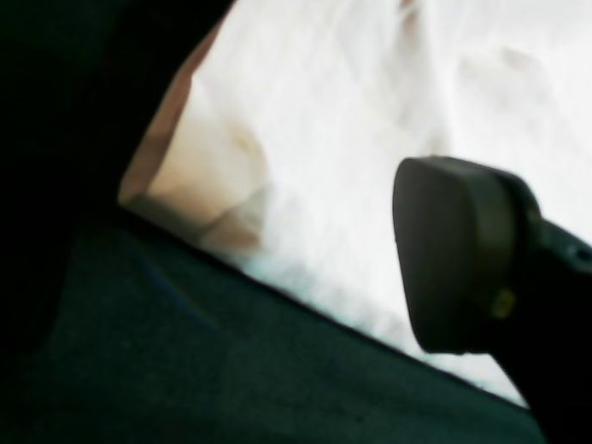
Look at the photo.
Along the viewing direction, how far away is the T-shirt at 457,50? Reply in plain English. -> The range from the camera to the T-shirt at 457,50 is 0.183m.
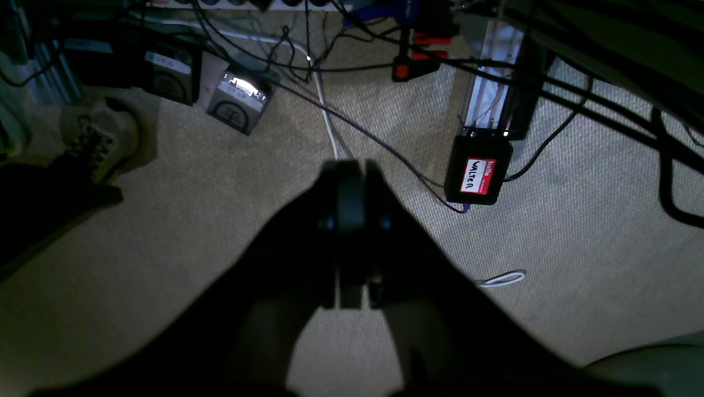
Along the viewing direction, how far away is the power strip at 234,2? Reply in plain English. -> The range from the camera to the power strip at 234,2 is 0.500m.
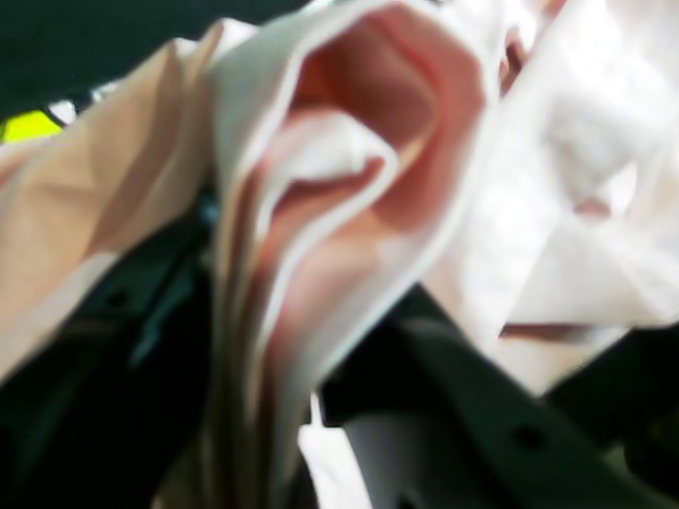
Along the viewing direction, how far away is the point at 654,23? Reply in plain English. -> The range from the camera to the point at 654,23 is 0.230m.
